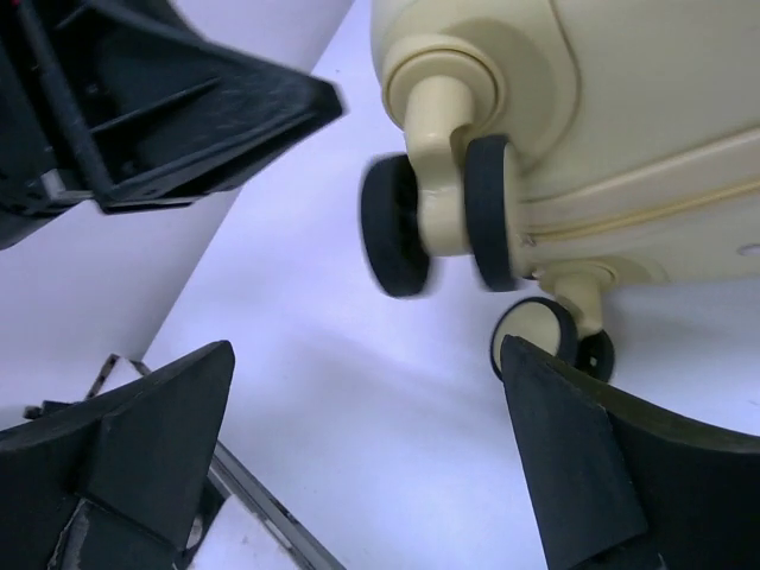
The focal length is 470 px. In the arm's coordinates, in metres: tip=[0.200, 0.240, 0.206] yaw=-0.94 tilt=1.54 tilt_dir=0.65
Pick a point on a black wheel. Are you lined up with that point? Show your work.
Black wheel: pixel (399, 260)
Going straight down, the gripper lands at: (563, 481)
Gap right in the picture ≈ 0.008 m, ignoring height (the point only appears left of the landing spot because of the viewpoint)
Gap up in the picture ≈ 0.042 m
Picture right, in the arm's axes = (cos(yaw), sin(yaw)) = (cos(-0.94), sin(-0.94)) = (0.590, -0.808)
Picture up, in the arm's axes = (-sin(yaw), cos(yaw)) = (0.808, 0.590)
Move = gap right * picture right + gap up * picture up = 0.008 * (0.590, -0.808) + 0.042 * (0.808, 0.590) = (0.039, 0.018) m
Target = tip + move = (0.200, 0.240) + (0.039, 0.018) = (0.239, 0.258) m
Length of the move = sqrt(0.039^2 + 0.018^2) = 0.043 m
Lined up (within 0.02 m)? 0.043 >= 0.02, so no
